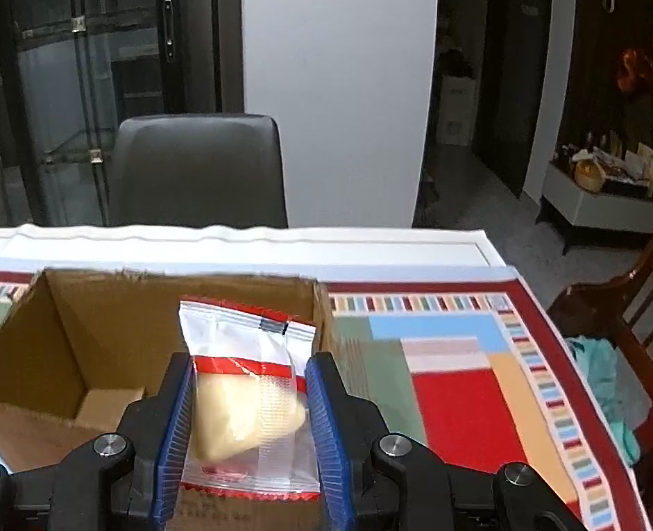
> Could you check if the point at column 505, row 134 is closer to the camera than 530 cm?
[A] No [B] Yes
[B]
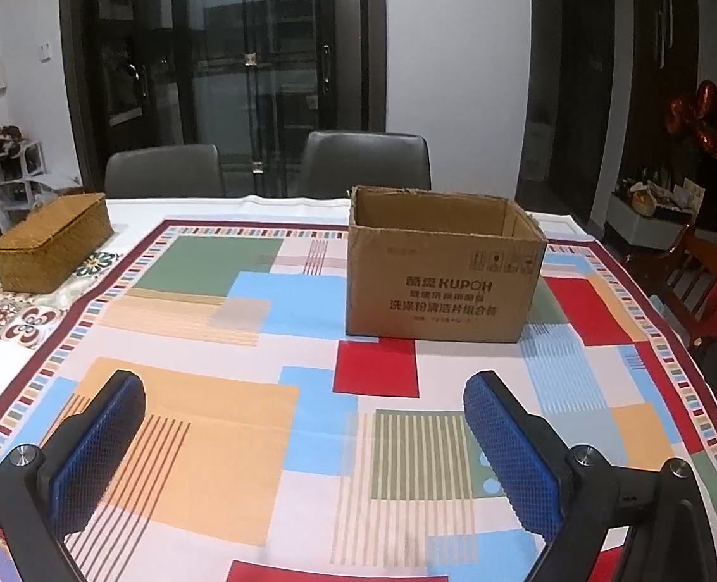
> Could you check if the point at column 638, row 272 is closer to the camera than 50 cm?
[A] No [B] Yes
[A]
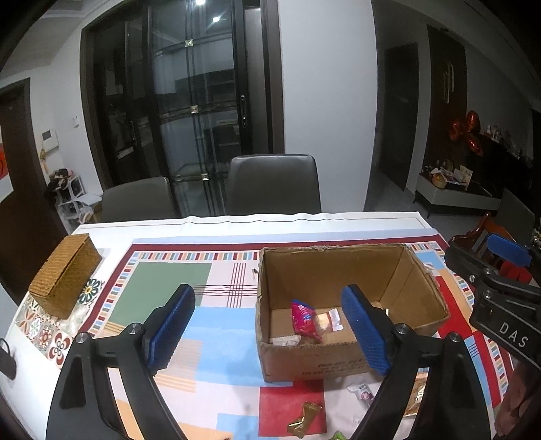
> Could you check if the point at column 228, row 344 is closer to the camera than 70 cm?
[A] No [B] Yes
[B]
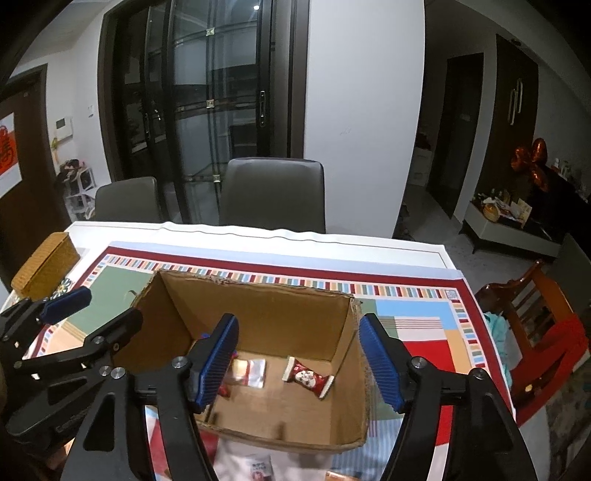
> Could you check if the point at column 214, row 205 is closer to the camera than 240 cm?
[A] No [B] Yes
[B]
